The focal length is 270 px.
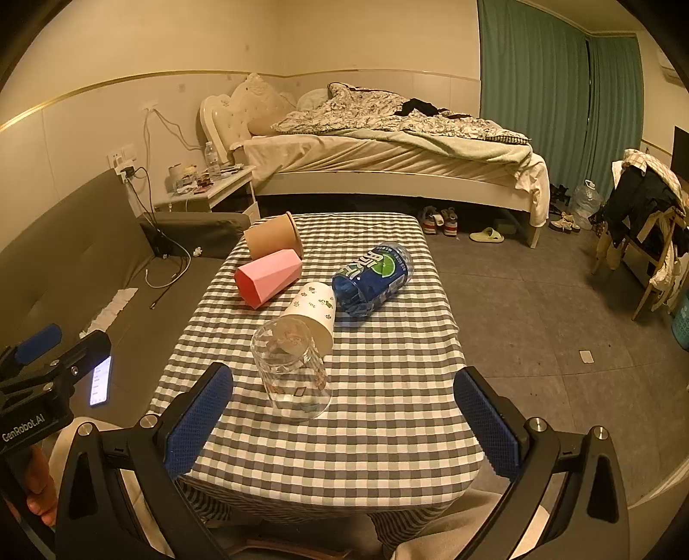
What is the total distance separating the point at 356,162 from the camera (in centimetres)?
135.3

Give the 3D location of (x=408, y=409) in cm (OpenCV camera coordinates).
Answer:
(6.8, 12.7, 25.7)

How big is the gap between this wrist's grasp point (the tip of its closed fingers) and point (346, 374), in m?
0.179

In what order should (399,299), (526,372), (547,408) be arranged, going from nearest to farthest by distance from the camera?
1. (399,299)
2. (547,408)
3. (526,372)

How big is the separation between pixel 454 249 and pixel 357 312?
4.153 ft

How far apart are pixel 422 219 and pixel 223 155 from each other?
1.323 m

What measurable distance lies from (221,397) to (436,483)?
0.218 metres

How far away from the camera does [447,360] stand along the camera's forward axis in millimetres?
298

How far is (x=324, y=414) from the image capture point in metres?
0.259

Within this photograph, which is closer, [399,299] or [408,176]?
[399,299]

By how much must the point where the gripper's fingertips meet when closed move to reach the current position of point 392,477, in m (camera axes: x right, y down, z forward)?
(0.045, 0.140, 0.072)

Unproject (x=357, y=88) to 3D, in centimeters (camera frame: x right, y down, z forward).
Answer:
(10.4, -161.1, 168.5)

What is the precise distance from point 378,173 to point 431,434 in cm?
137.7

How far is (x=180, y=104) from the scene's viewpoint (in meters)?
1.018

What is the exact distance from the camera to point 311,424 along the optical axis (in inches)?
9.89

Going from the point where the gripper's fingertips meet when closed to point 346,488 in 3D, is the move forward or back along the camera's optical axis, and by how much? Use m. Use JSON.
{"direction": "forward", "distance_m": 0.066}

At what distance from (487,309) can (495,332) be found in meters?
0.137

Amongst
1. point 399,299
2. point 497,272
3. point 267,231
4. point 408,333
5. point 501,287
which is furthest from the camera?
point 497,272

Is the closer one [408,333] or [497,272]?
[408,333]

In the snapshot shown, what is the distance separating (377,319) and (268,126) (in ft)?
5.527

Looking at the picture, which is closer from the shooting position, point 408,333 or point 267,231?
point 408,333

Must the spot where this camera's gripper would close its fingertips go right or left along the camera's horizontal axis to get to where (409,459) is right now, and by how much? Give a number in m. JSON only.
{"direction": "right", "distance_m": 0.062}

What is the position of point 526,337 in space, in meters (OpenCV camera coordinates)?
(0.768, 0.201, 0.916)

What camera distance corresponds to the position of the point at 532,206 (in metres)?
1.254

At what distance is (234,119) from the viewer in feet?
4.624

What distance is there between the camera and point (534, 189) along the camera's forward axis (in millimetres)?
1179

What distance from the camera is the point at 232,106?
4.531ft
